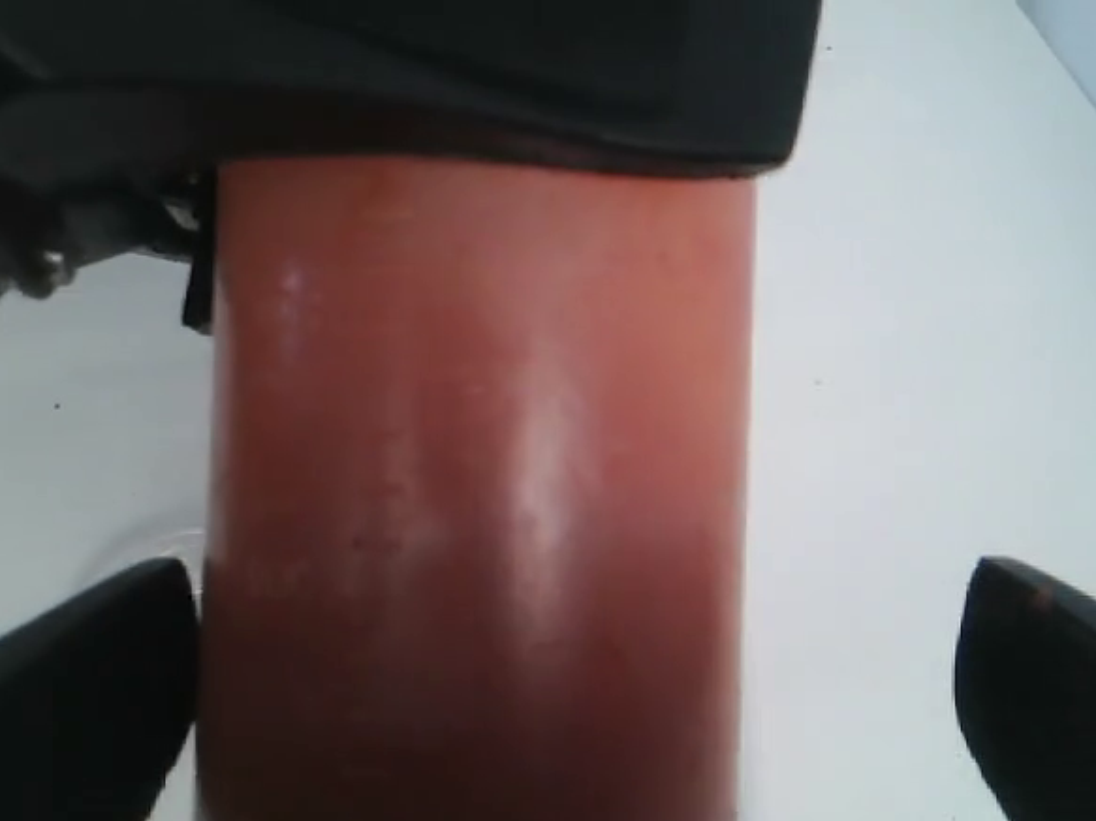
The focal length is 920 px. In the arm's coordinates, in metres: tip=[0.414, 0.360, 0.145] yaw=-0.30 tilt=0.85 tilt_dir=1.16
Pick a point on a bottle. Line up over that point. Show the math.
Bottle: at (482, 526)
Spot straight below the gripper: (574, 673)
Gap right in the picture ≈ -0.014 m
Gap up in the picture ≈ 0.003 m
Picture right, in the arm's axes = (cos(yaw), sin(yaw)) = (cos(-0.30), sin(-0.30)) = (0.955, -0.296)
Picture up, in the arm's axes = (-sin(yaw), cos(yaw)) = (0.296, 0.955)
Move = gap right · picture right + gap up · picture up = -0.014 · (0.955, -0.296) + 0.003 · (0.296, 0.955) = (-0.012, 0.007) m
New position = tip + move = (0.414, 0.360) + (-0.012, 0.007) = (0.402, 0.367) m
Length of the move = √((-0.012)² + 0.007²) = 0.014 m
Already lined up (within 0.02 m)? 0.014 < 0.02, so yes
